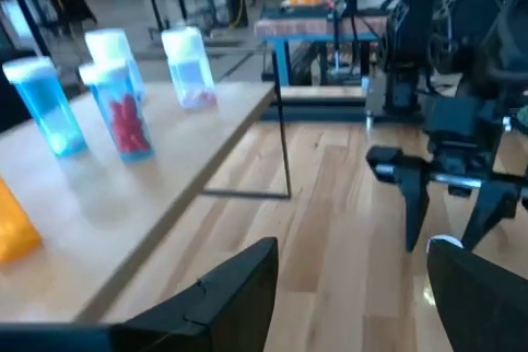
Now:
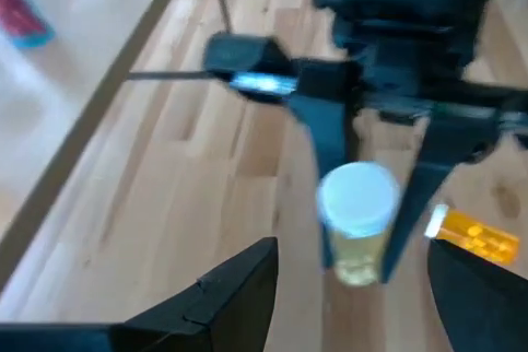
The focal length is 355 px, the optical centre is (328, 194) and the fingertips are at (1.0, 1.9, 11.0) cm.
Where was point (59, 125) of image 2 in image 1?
[143, 222]
